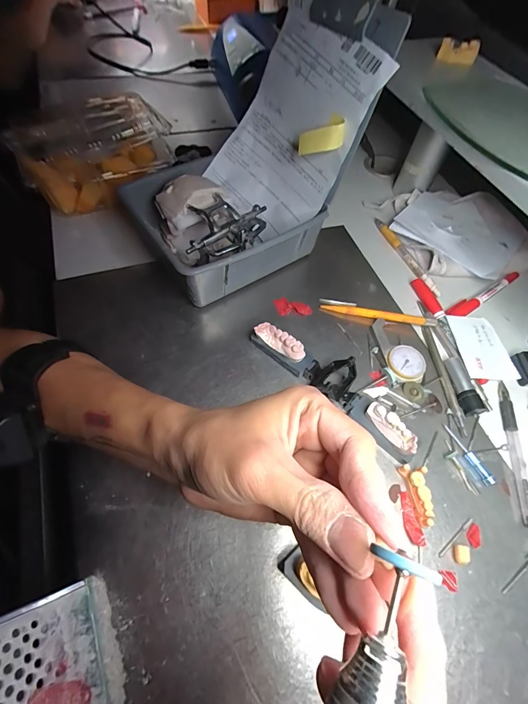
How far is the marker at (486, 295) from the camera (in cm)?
39.2
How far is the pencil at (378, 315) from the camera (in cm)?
36.6
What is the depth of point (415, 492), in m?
0.260
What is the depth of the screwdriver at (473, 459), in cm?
29.4
